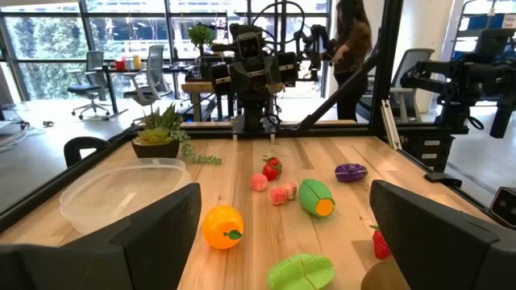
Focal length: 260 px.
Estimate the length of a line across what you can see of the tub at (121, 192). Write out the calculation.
Real size ≈ 19.0 cm
Edge pixels: (63, 216), (182, 162)
Size in the image = √((182 - 63)² + (216 - 162)²) = 131 px
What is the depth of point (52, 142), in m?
3.12
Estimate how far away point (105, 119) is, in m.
3.81
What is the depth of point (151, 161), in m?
0.54
